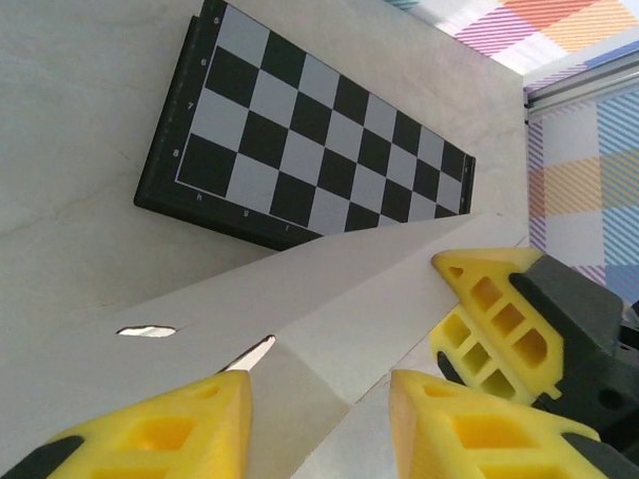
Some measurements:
The straight-line distance between the point at (514, 322) and the chessboard located at (303, 160) is 265 millimetres.
The straight-line distance between the point at (413, 452) and the point at (604, 202) is 719 millimetres.
The straight-line distance between the point at (335, 331) and the point at (20, 122) is 290 millimetres.
The straight-line distance between the point at (132, 243) and the point at (199, 80) is 138 millimetres.
Measured from the camera, the farther of the chessboard located at (303, 160) and the point at (413, 452) is the chessboard located at (303, 160).
